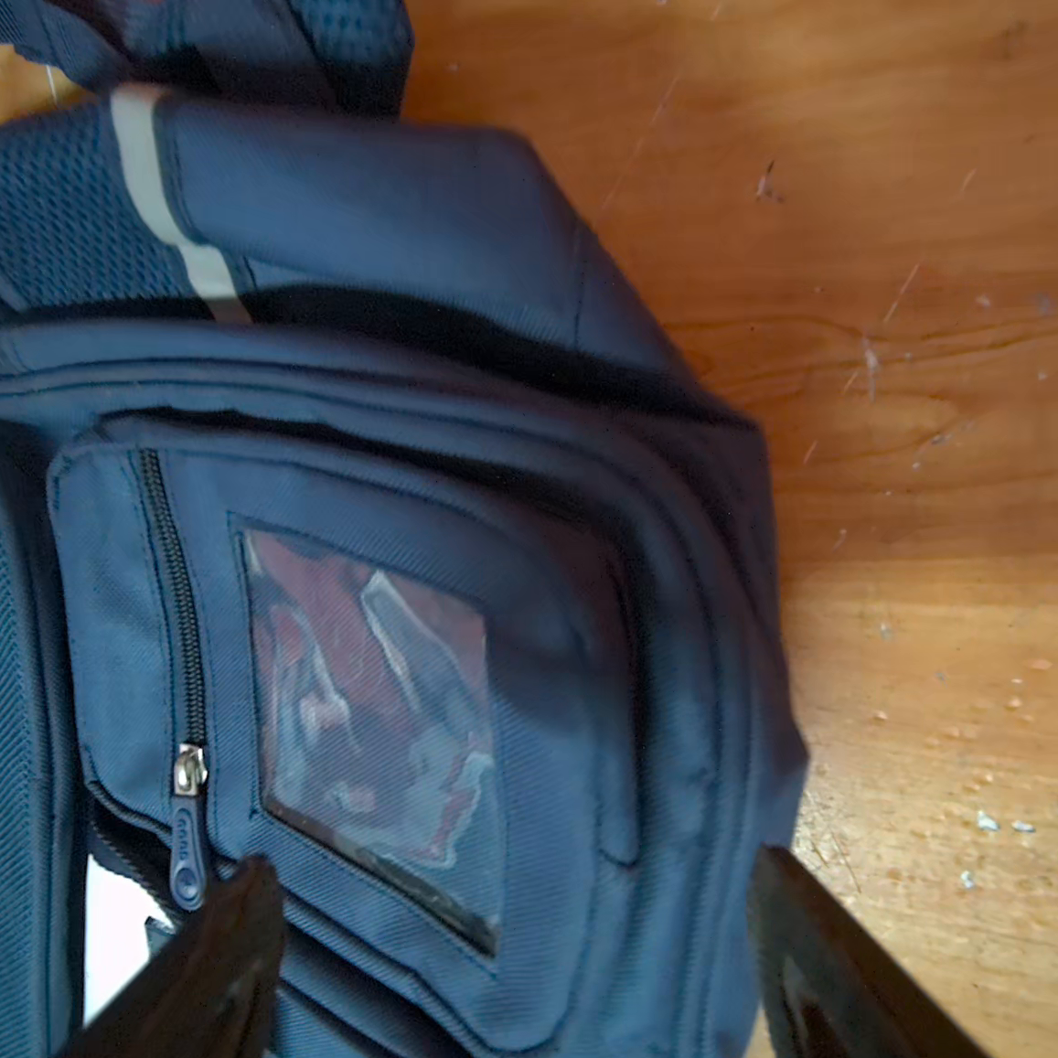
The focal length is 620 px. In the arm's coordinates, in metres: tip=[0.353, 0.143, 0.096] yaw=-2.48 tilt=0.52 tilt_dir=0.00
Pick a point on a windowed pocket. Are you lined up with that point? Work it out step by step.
Windowed pocket: at (375, 713)
Going straight down, the gripper lands at: (580, 773)
Gap right in the image ≈ -0.052 m
Gap up in the image ≈ 0.002 m
Image right, in the arm's axes = (cos(yaw), sin(yaw)) = (cos(-2.48), sin(-2.48)) = (-0.789, -0.614)
Image up, in the arm's axes = (-sin(yaw), cos(yaw)) = (0.614, -0.789)
Move = gap right × image right + gap up × image up = -0.052 × (-0.789, -0.614) + 0.002 × (0.614, -0.789) = (0.042, 0.030) m
Goal = tip + move = (0.353, 0.143) + (0.042, 0.030) = (0.395, 0.173) m
Length of the move = √(0.042² + 0.030²) = 0.052 m
Lined up (within 0.02 m)? 0.052 ≥ 0.02, so no
